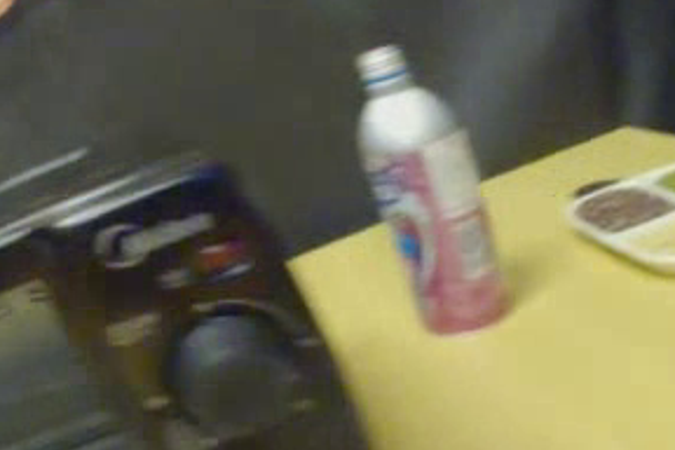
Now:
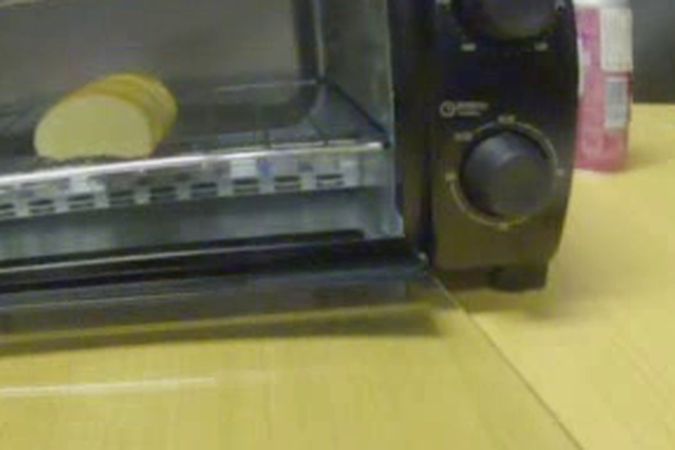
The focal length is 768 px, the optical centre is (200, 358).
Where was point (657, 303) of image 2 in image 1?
out of view
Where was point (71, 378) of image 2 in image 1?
out of view
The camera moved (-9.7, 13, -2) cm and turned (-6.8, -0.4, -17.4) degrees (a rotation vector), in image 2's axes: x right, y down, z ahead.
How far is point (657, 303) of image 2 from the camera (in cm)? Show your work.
In image 1: out of view, so can't triangulate
Estimated depth ≈ 30.7 cm
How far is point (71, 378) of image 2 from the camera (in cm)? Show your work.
In image 1: out of view, so can't triangulate
Estimated depth ≈ 30.2 cm
